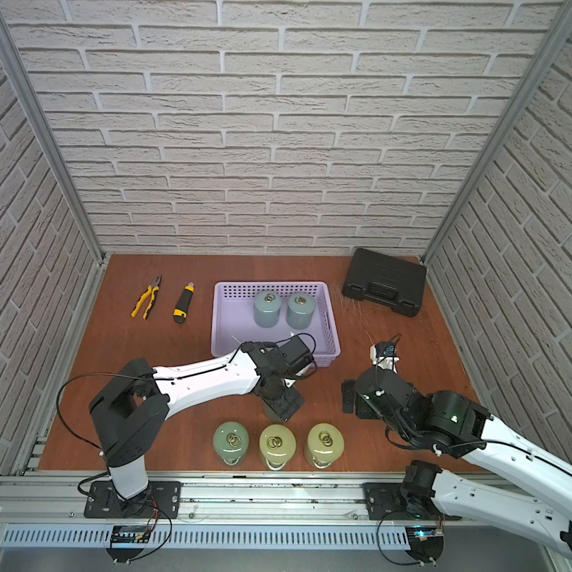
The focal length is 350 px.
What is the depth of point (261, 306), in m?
1.002
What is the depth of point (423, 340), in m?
1.022
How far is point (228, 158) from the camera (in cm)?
98.4
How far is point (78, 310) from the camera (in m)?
1.132
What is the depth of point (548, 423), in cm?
77.4
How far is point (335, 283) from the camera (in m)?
1.154
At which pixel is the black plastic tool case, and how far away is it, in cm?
(399, 283), 108.6 cm
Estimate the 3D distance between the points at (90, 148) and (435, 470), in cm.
112.6
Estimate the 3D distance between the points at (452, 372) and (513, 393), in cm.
13.9
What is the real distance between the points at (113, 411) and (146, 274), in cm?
74.7
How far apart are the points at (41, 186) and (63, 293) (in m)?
0.312
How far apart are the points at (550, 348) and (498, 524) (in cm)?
41.8
